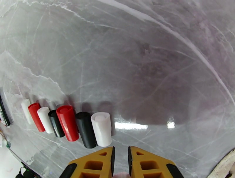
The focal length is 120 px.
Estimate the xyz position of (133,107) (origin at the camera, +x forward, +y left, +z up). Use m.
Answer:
(0.102, -0.011, -0.015)

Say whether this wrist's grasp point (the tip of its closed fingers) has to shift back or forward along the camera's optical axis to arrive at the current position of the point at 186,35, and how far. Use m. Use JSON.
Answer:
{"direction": "back", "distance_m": 0.019}

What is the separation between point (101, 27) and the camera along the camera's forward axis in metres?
0.083

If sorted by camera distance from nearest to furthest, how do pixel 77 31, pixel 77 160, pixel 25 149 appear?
pixel 77 160
pixel 77 31
pixel 25 149

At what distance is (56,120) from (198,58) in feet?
0.469

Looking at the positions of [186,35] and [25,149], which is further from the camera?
[25,149]

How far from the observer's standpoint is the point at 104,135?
106 millimetres

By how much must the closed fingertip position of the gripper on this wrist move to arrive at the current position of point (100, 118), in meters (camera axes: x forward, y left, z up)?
(0.011, 0.019, 0.025)

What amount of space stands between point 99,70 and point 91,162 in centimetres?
6.8

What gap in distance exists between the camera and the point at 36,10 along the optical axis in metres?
0.088

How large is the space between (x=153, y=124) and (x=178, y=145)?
0.131ft

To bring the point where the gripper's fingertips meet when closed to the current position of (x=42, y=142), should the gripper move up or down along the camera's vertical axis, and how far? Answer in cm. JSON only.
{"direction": "down", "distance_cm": 4.9}

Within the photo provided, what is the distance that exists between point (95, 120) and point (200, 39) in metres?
0.105

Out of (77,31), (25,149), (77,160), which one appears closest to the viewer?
(77,160)

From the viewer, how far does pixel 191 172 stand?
0.393 feet

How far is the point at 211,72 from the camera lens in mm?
75

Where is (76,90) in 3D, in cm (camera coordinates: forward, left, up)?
(11.0, 4.0, -0.1)

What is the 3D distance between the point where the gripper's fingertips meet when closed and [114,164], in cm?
7.1

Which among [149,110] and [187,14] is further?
[149,110]

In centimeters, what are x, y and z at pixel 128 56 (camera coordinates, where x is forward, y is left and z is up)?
(8.7, -0.6, 2.4)

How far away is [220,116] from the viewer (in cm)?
8.4

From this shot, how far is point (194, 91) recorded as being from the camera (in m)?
0.084

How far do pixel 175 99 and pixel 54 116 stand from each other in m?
0.117

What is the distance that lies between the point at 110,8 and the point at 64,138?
16.1cm

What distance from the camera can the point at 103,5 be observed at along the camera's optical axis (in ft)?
0.250

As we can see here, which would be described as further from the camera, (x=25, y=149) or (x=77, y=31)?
(x=25, y=149)

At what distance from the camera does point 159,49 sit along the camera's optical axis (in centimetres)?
8.0
